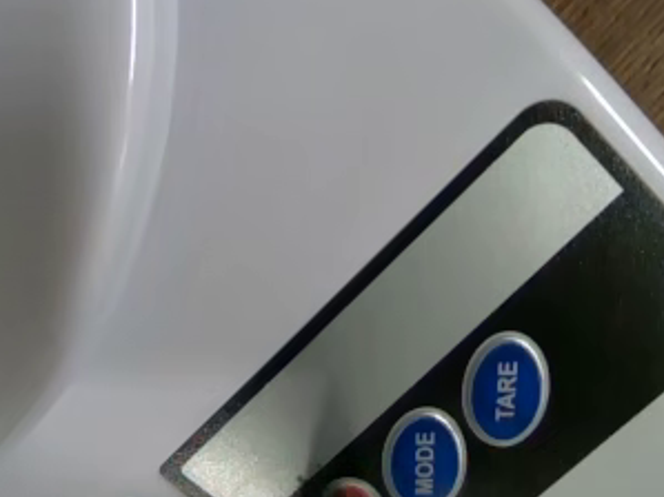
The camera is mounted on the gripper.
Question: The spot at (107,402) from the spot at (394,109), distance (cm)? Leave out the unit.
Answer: 5.1

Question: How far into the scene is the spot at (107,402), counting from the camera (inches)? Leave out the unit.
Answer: 3.6

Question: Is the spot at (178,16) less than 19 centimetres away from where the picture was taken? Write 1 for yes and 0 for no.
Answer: 1

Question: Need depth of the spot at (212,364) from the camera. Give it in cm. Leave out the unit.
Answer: 9.1

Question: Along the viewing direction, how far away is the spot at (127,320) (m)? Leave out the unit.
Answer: 0.089

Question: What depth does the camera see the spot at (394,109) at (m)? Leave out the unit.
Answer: 0.085

